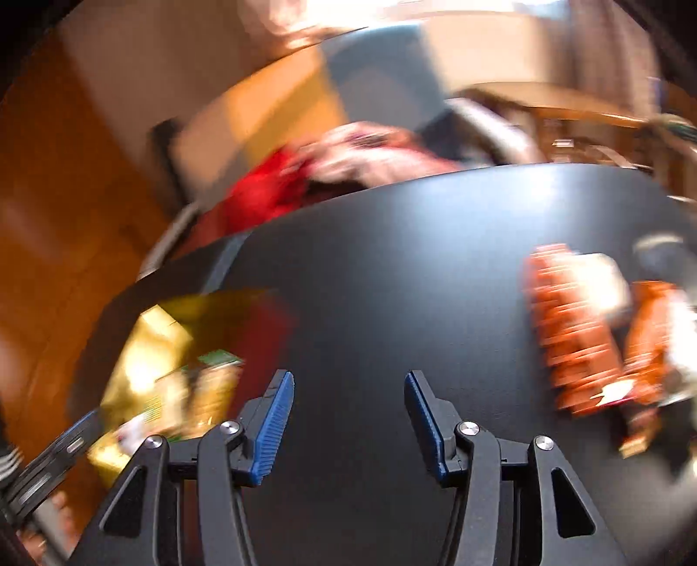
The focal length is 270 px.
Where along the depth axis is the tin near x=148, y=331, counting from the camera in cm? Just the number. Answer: 34.8
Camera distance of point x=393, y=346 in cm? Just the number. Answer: 22.9
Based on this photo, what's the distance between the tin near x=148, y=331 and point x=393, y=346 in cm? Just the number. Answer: 38.4
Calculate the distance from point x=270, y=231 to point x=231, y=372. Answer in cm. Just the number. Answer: 29.7
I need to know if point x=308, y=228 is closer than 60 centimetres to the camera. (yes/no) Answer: Yes
